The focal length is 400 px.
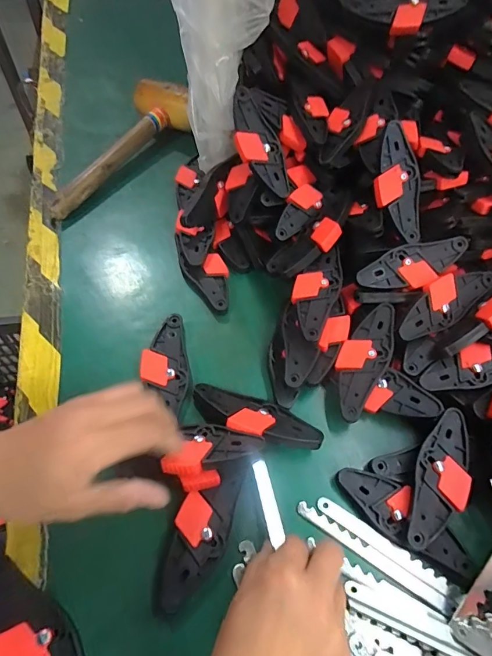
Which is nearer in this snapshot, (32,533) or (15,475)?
(15,475)

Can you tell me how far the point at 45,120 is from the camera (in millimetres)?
616

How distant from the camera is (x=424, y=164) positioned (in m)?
0.449

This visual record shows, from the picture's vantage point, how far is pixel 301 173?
18.81 inches

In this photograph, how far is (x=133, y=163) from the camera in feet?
1.886

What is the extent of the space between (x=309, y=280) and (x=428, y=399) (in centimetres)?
16.5

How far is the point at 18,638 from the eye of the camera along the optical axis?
0.923 ft

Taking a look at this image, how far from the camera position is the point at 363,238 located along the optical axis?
437 millimetres

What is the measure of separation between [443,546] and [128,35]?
126.0cm

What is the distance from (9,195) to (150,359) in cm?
160.3

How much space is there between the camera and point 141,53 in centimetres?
108.0

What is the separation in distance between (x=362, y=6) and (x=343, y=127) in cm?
12.3

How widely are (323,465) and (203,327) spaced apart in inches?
7.40

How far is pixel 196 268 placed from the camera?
0.465m

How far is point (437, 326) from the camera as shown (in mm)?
408

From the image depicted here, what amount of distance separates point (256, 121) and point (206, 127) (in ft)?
0.245

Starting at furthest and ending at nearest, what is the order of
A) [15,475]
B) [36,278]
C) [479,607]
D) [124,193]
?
[124,193]
[36,278]
[479,607]
[15,475]

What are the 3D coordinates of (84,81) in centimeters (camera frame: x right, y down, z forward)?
(-27.3, -41.6, 67.4)

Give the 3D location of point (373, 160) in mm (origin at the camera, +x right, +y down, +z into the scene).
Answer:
(139, -183, 436)

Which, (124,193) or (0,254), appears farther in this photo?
(0,254)

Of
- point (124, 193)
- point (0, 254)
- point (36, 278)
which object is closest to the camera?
point (36, 278)

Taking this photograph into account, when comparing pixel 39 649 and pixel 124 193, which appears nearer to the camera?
pixel 39 649

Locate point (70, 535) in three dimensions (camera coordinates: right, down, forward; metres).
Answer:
(-0.143, 0.169, 0.326)
